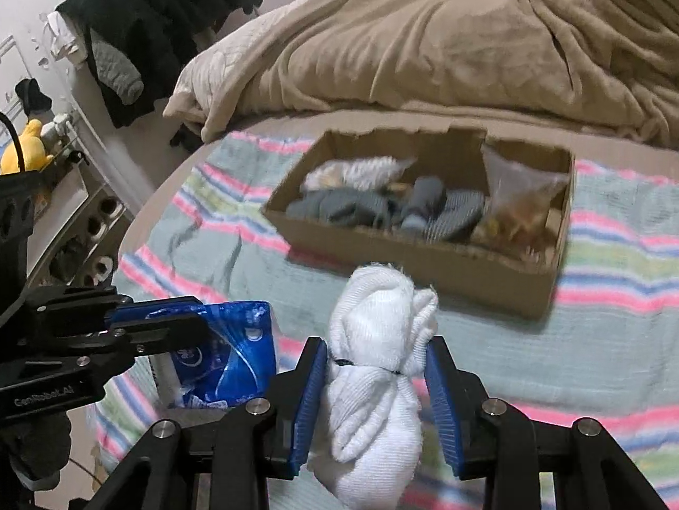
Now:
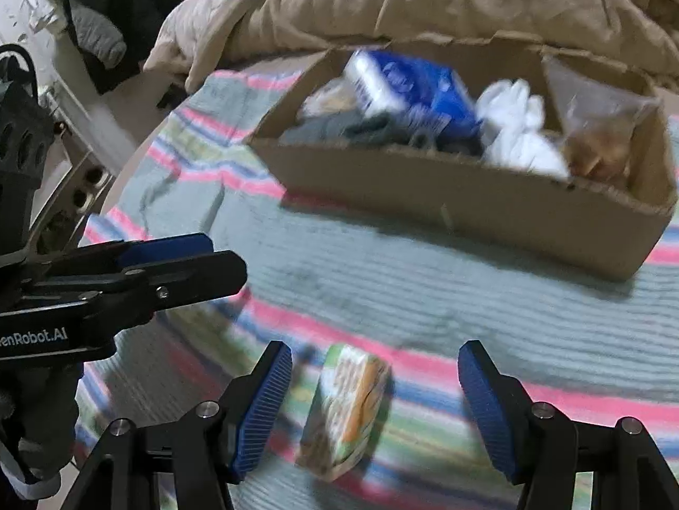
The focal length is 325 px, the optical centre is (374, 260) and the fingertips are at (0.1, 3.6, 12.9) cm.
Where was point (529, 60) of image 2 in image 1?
[476, 145]
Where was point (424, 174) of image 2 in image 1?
[383, 247]
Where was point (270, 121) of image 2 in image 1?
[279, 195]
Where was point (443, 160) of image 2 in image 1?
[392, 240]
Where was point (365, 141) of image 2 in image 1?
[342, 223]
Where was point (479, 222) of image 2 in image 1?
[425, 276]
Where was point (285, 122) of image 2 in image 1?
[290, 195]
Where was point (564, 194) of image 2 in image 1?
[472, 262]
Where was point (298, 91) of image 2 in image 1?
[301, 169]
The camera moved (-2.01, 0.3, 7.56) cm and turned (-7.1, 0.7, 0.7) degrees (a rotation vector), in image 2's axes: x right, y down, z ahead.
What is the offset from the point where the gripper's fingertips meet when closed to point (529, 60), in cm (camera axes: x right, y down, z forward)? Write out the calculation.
Match in image 1: (476, 145)
Lens distortion: too large to triangulate
Depth by eye ≈ 16.8 cm
Right of the camera ≈ 10.3 cm
Down from the camera ≈ -13.3 cm
Offset = (right, down, depth) - fingertips = (10.3, -13.3, 16.8) - (0.1, 3.6, 12.9) = (10.2, -16.9, 3.9) cm
Between the fingers? no
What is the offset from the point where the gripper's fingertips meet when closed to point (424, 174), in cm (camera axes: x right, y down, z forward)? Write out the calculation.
Match in image 1: (383, 247)
Lens distortion: small
Without the rotation = (383, 247) rotated by (7.1, -0.7, -0.7) degrees = (379, 206)
Shift in x = 379 - 424 = -45 px
Pixels from centre = 379 - 374 = 5 px
Depth = (focal length · move right - pixels from centre · move ahead) / shift = (325 · (-2.01) - 5 · 7.56) / (-45) = (-653.25 - 37.8) / (-45) = -691.05 / (-45) = 15.4 cm
Right of the camera ≈ 2.5 cm
Down from the camera ≈ -4.2 cm
Offset = (right, down, depth) - fingertips = (2.5, -4.2, 15.4) - (0.1, 3.6, 12.9) = (2.4, -7.8, 2.5) cm
Between the fingers? no
